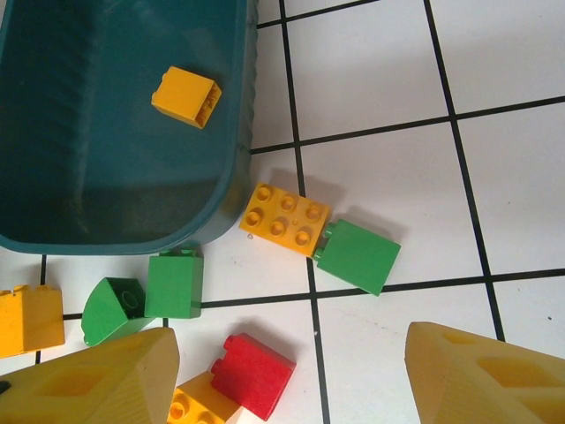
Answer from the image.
The yellow lego @ 185,97 stays still: does the gripper need to go right to line up with it? -> No
Which way along the left-right axis of the frame is the hand from the teal container @ 114,151? -> Right
After a forward step of 30 centimetres, would the gripper's fingertips sit beyond the yellow lego @ 185,97? -> Yes
